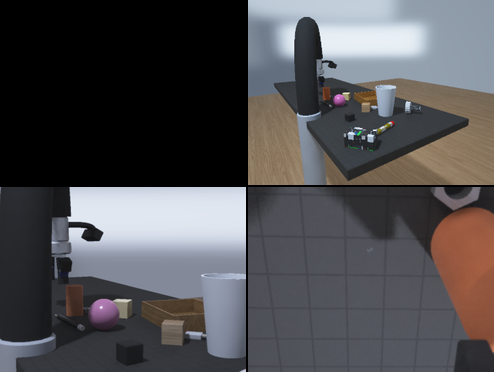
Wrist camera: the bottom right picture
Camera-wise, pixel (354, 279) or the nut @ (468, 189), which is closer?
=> nut @ (468, 189)
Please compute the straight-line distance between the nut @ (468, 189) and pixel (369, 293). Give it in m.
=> 0.070
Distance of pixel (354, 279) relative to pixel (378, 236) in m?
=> 0.026
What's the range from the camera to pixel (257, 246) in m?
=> 0.170
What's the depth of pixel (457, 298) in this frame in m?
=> 0.118
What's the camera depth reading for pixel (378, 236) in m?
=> 0.168
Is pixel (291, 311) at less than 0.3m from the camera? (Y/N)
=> Y
